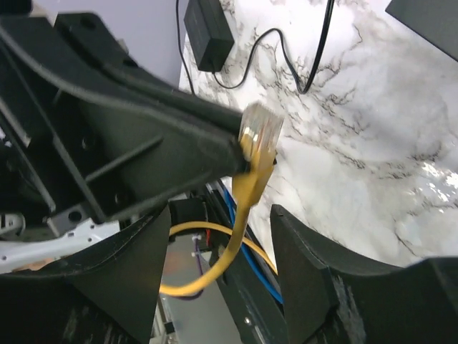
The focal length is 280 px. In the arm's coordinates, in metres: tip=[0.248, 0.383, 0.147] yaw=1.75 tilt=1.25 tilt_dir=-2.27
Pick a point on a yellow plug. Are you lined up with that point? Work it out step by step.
Yellow plug: at (259, 132)
Going straight down, the gripper lands at: (377, 194)
Gap right in the picture ≈ 0.059 m, after correcting for the viewing angle (in raw pixels, the point is left of the landing spot)
Gap up in the picture ≈ 0.036 m
Picture right, in the arm's axes = (cos(yaw), sin(yaw)) = (cos(1.75), sin(1.75)) = (-0.178, 0.984)
Picture up, in the arm's axes = (-sin(yaw), cos(yaw)) = (-0.984, -0.178)
Move = gap right · picture right + gap up · picture up = 0.059 · (-0.178, 0.984) + 0.036 · (-0.984, -0.178) = (-0.046, 0.052) m
Goal = tip + move = (0.248, 0.383) + (-0.046, 0.052) = (0.202, 0.435) m
Length of the move = √((-0.046)² + 0.052²) = 0.069 m
Lined up (within 0.02 m)? 0.069 ≥ 0.02, so no
